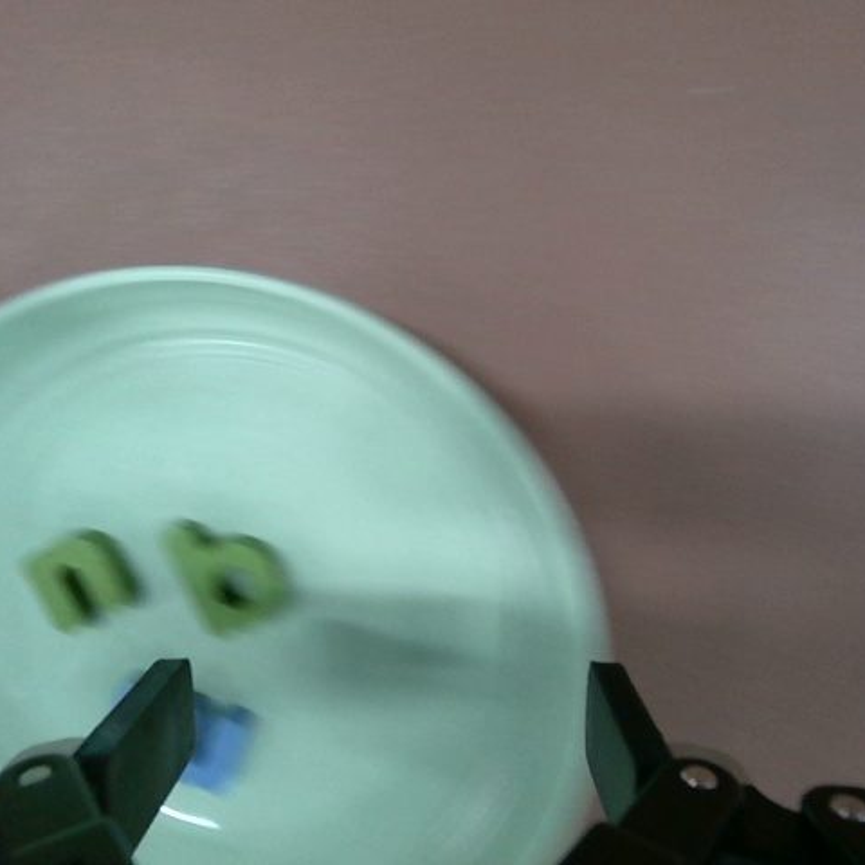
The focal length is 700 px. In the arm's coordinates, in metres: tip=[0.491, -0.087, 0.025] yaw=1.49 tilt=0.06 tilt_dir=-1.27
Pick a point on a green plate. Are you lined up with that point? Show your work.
Green plate: at (125, 404)
Going straight down, the gripper lands at: (400, 655)
Offset right in the image ≈ -0.072 m
Offset up in the image ≈ 0.070 m
Image right, in the arm's axes = (cos(yaw), sin(yaw)) = (cos(1.49), sin(1.49)) = (0.081, 0.997)
Image up, in the arm's axes = (-sin(yaw), cos(yaw)) = (-0.997, 0.081)
Move = offset right × image right + offset up × image up = -0.072 × (0.081, 0.997) + 0.070 × (-0.997, 0.081) = (-0.076, -0.066) m
Goal = tip + move = (0.491, -0.087) + (-0.076, -0.066) = (0.415, -0.153) m
Length of the move = √((-0.076)² + (-0.066)²) = 0.101 m
Lined up (within 0.02 m)? 0.101 ≥ 0.02, so no
